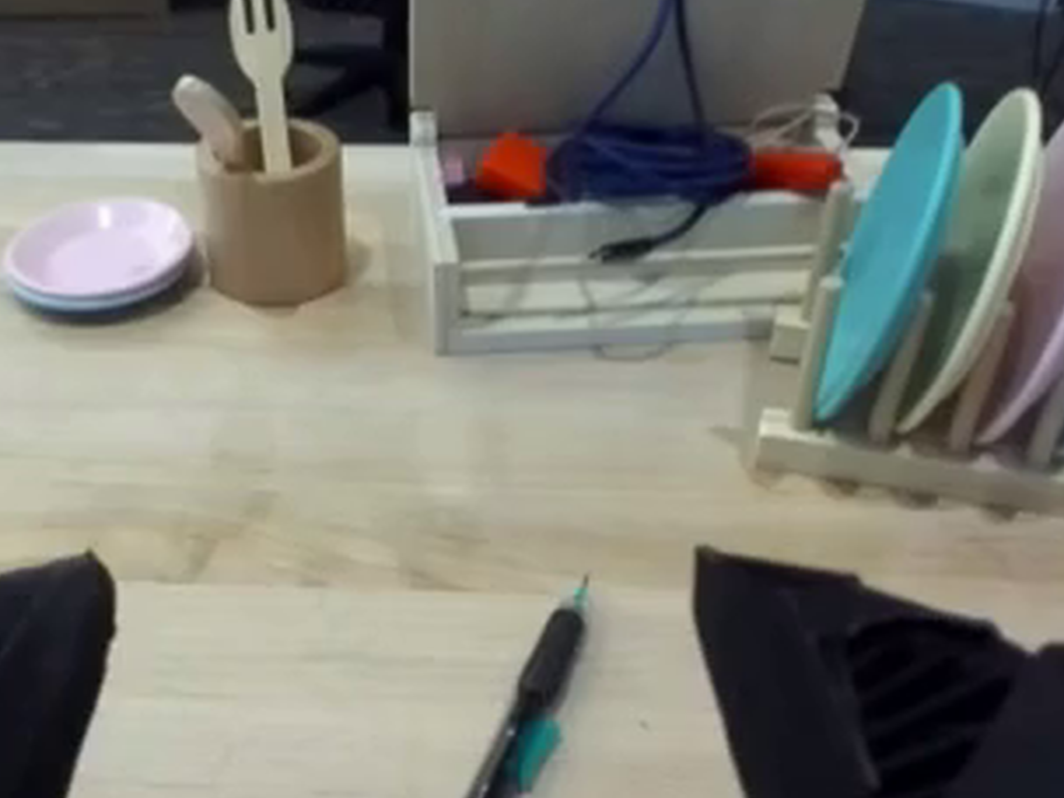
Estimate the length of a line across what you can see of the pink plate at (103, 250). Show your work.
Real size ≈ 7.8 cm
Opposite edges: (8, 250), (190, 250)
Size in pixels = 190 - 8 = 182 px
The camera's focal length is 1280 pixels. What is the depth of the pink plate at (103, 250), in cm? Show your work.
Depth = focal length * real size / size in pixels = 1280 * 7.8 / 182 = 54.9 cm
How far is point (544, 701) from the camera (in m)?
0.36
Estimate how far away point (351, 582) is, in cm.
40.6
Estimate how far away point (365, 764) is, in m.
0.35
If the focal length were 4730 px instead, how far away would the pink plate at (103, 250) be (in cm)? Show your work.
Depth = focal length * real size / size in pixels = 4730 * 7.8 / 182 = 202.7 cm
